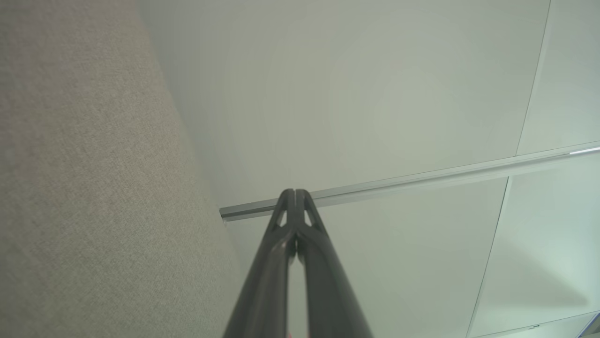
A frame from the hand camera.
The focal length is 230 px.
Prompt: Which of the two, the point at <470, 123> or the point at <60, 262>, is further from the camera?
A. the point at <60, 262>
B. the point at <470, 123>
Response: B. the point at <470, 123>

Prompt: Can you tell me whether the point at <452, 257> or the point at <261, 19> is closer to the camera?
A. the point at <452, 257>
B. the point at <261, 19>
Response: B. the point at <261, 19>

Prompt: Which is nearer in depth, the point at <146, 170> or the point at <430, 171>?
A. the point at <146, 170>
B. the point at <430, 171>
Response: A. the point at <146, 170>

